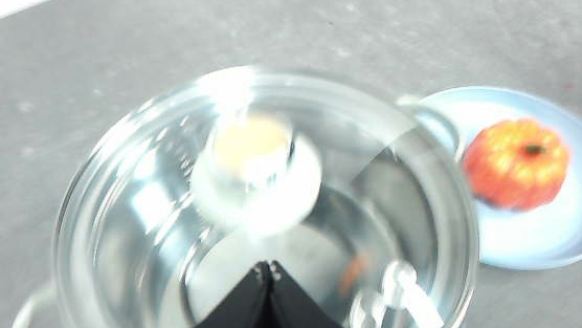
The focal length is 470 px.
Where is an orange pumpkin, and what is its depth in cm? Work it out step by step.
Pixel: (516, 161)
Endpoints: (494, 203), (538, 125)
Size in pixels = √((538 - 494)² + (203 - 125)²) = 90 px
Actual size ≈ 7.4 cm
Distance = focal length × actual size / size in pixels = 470 × 7.4 / 90 = 38.6 cm
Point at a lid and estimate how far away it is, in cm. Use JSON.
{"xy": [251, 165], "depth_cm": 22.5}
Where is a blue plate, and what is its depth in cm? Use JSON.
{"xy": [546, 237], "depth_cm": 39.7}
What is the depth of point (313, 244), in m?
0.36
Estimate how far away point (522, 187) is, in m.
0.38
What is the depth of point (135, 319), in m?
0.29
